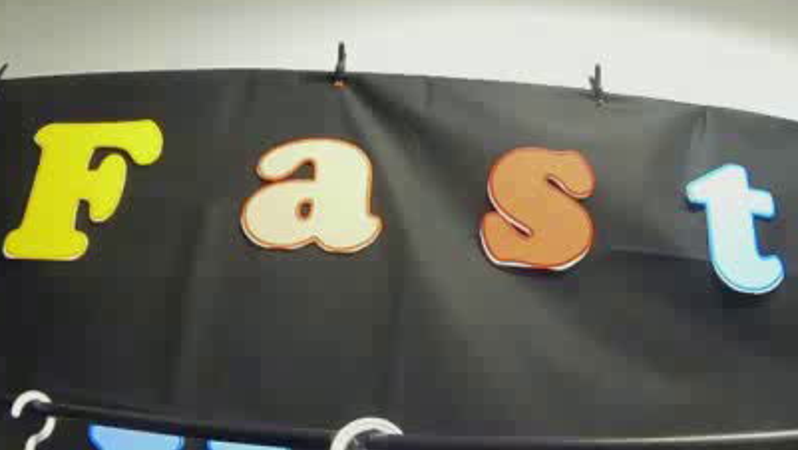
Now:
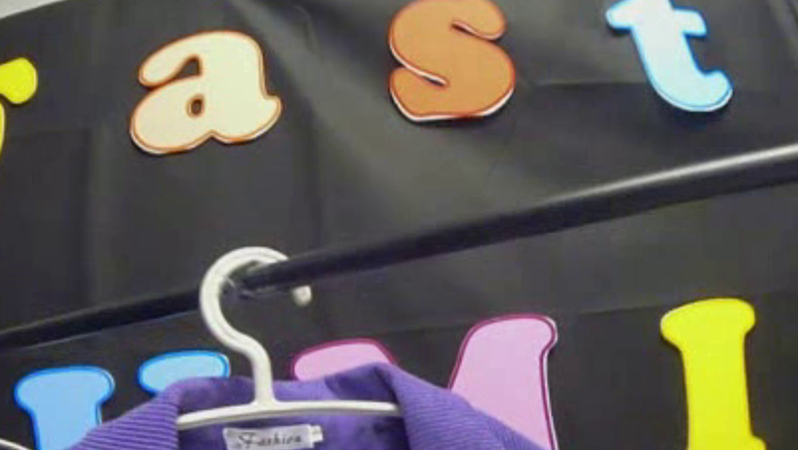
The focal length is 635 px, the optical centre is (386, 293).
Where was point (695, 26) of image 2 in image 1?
[764, 208]
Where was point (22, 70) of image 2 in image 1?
[149, 133]
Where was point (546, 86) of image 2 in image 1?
[618, 251]
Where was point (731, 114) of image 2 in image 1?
[778, 297]
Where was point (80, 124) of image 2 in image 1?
[195, 199]
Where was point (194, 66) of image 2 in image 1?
[308, 170]
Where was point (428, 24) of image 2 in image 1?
[525, 174]
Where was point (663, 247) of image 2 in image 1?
[688, 409]
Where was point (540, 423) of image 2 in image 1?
out of view
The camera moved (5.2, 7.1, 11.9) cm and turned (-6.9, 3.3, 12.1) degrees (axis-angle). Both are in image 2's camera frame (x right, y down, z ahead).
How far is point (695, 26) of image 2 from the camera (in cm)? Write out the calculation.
Same point in image 1: (764, 208)
Lens distortion: too large to triangulate
Depth ≈ 92.4 cm
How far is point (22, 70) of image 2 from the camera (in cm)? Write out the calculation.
Same point in image 1: (149, 133)
Lens distortion: too large to triangulate
Depth ≈ 84.2 cm
